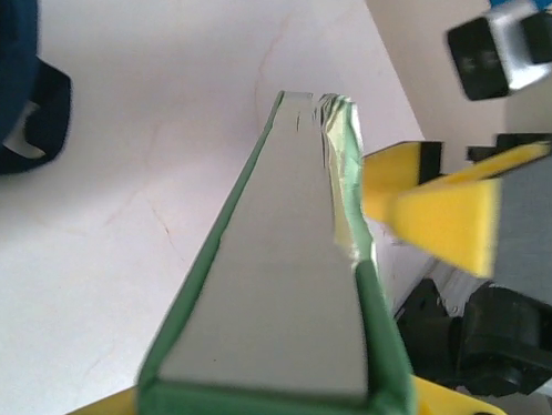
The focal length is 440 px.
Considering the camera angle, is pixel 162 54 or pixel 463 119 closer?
pixel 162 54

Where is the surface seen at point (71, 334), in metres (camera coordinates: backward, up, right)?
(-0.250, -0.073, -0.118)

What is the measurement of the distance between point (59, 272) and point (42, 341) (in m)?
0.039

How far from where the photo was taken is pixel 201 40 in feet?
1.216

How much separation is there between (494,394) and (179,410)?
41.2cm

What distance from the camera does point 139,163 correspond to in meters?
0.304

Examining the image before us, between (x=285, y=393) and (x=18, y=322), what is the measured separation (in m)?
0.241

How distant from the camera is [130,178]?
0.975ft

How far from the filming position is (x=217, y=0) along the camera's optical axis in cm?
39.6

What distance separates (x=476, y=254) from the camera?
149mm

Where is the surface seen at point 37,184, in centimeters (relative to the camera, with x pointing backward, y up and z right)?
(-25.5, 1.3, -14.1)

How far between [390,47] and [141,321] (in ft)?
1.847

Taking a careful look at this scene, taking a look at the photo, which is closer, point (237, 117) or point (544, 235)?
point (544, 235)

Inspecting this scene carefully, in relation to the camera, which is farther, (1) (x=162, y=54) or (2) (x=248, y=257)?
(1) (x=162, y=54)

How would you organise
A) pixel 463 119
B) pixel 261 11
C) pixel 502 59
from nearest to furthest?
pixel 502 59, pixel 261 11, pixel 463 119

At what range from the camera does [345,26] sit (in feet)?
1.783

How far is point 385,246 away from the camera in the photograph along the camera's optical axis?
0.491m

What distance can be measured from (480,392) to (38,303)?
36.1 centimetres

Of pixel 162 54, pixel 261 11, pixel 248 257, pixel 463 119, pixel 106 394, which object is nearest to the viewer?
pixel 248 257

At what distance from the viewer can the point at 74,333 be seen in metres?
0.251

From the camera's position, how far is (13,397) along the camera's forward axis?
0.735ft

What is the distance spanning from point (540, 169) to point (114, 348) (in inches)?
9.56

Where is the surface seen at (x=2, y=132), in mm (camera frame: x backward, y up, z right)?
(-197, 34, -125)
